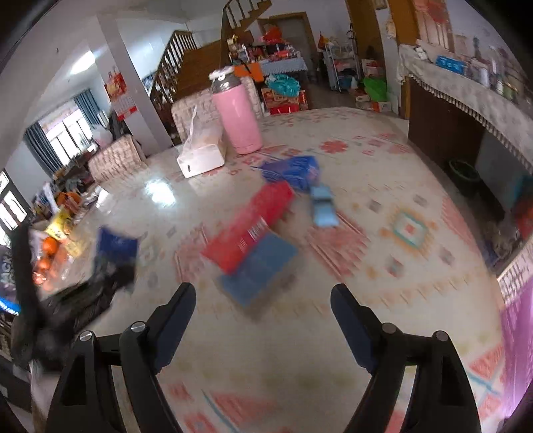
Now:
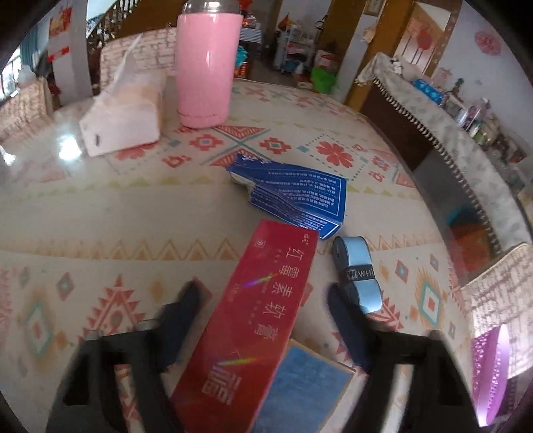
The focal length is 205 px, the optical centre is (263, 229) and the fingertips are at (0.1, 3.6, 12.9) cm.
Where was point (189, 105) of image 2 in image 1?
[236, 142]
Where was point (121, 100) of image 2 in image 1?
[198, 145]
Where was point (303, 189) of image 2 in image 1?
[288, 166]
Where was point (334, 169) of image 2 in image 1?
[329, 156]
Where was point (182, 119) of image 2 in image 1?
[236, 150]
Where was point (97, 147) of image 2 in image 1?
[189, 172]
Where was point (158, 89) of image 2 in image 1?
[217, 136]
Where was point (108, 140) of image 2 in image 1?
[195, 167]
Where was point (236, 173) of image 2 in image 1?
[258, 169]
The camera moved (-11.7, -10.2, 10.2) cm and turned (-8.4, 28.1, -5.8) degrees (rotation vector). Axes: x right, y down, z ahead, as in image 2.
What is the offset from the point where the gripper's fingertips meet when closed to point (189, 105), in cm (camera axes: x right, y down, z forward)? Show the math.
Match in image 1: (236, 142)
Lens distortion: too large to triangulate
Depth by eye: about 19.0 cm
Right of the camera: about -8.4 cm
Down from the camera: about -14.2 cm
Offset = (right, down, depth) - fingertips = (-8.4, -14.2, 19.0) - (0.1, 3.6, 12.9) = (-8.5, -17.8, 6.1) cm
Between the fingers? no
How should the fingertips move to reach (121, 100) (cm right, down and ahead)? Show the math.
Match in image 1: (198, 145)
Lens distortion: too large to triangulate
Depth by eye: about 14.0 cm
Right of the camera: about -14.5 cm
Down from the camera: about -13.4 cm
Offset = (right, down, depth) - fingertips = (-14.5, -13.4, 14.0) - (0.1, 3.6, 12.9) = (-14.6, -17.0, 1.1) cm
Between the fingers? no
